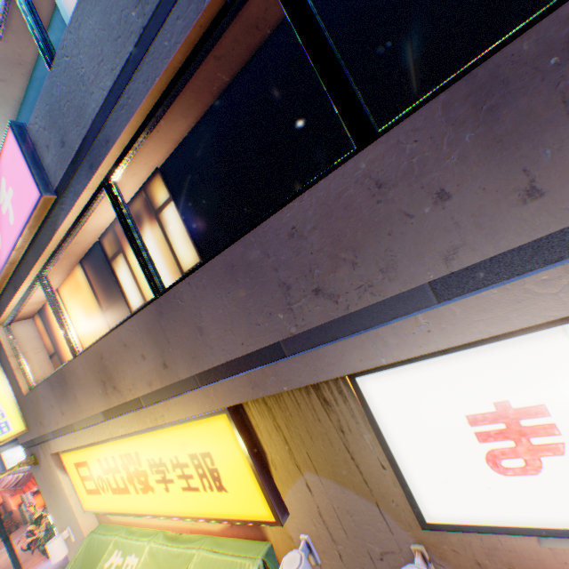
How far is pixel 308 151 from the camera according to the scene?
8.77 feet

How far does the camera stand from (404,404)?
7.00 ft

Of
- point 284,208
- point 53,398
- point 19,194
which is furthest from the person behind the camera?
point 53,398

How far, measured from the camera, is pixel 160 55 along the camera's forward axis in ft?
8.17

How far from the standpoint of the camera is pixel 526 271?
1.53m

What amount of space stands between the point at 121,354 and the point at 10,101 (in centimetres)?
507

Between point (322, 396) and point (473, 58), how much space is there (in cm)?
288

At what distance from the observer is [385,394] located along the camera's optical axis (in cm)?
219

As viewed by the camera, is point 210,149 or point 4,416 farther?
point 4,416

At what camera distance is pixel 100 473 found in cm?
526

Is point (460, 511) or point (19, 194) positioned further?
point (19, 194)

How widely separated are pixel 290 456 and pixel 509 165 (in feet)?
10.2

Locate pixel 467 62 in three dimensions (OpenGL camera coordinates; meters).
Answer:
(1.28, 1.55, -1.99)

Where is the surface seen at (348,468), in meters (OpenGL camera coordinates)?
(0.61, -1.74, -2.69)

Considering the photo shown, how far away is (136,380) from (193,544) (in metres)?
2.56

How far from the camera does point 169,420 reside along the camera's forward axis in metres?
3.55

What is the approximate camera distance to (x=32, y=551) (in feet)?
50.1

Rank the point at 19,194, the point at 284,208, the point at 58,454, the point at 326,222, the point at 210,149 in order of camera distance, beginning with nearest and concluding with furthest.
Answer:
the point at 326,222, the point at 284,208, the point at 210,149, the point at 19,194, the point at 58,454

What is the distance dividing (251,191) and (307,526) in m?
3.71

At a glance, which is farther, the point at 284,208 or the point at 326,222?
the point at 284,208

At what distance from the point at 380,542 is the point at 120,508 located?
484 cm

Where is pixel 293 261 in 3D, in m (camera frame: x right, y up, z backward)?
(0.07, 0.18, -2.23)

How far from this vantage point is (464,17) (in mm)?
1950
